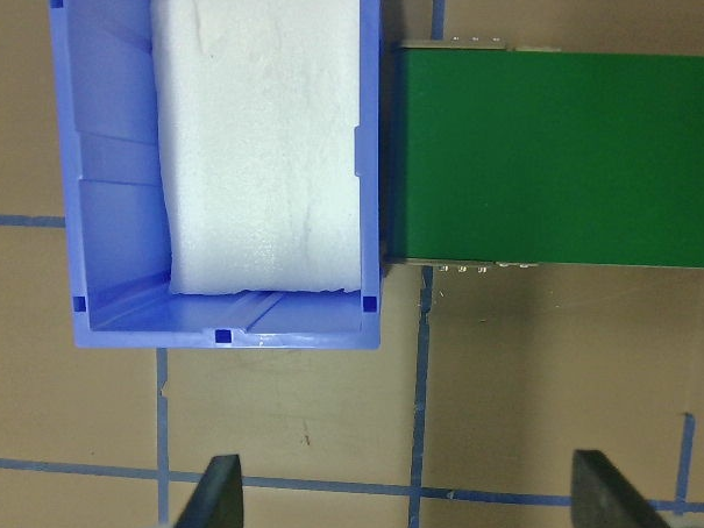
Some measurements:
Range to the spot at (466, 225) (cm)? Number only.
39.5
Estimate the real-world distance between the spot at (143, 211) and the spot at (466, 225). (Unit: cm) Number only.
25.0
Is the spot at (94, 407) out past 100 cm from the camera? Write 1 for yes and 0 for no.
0
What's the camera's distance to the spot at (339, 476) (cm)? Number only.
50.2
